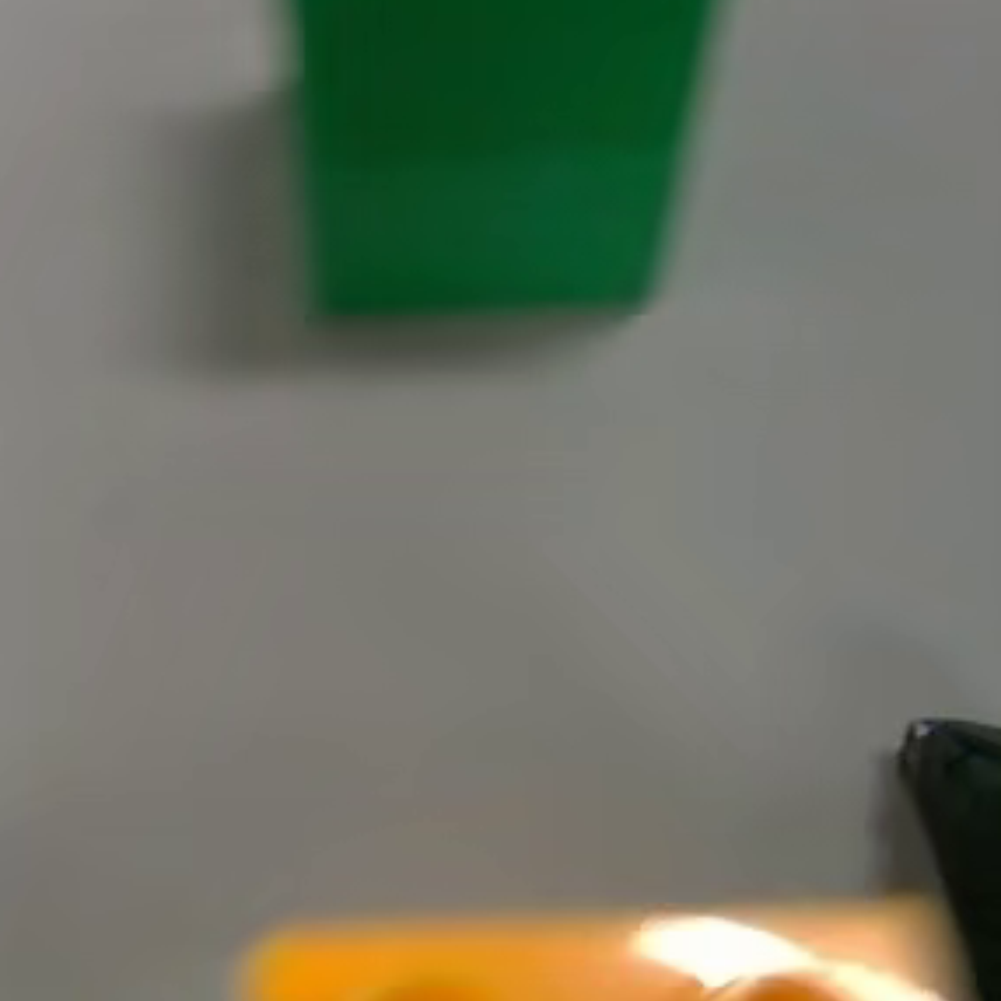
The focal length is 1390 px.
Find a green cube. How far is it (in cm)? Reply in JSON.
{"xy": [502, 22], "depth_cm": 9.1}
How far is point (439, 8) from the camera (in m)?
0.09
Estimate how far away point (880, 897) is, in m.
0.10
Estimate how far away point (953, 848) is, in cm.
9.0
